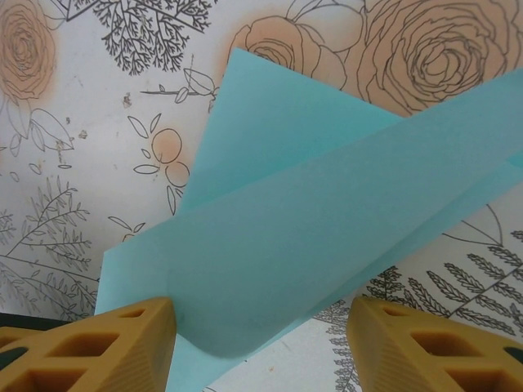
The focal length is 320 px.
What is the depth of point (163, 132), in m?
0.107
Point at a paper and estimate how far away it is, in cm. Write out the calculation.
Location: (297, 216)
Edge pixels: (295, 166), (353, 276)
Apparent span = √((353 - 295)² + (276 - 166)²) = 124 px
Physical span ≈ 3.2 cm
Distance = focal length · physical span / apparent span = 320 · 3.2 / 124 = 8.3 cm
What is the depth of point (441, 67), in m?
0.073
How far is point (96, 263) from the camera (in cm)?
13.3
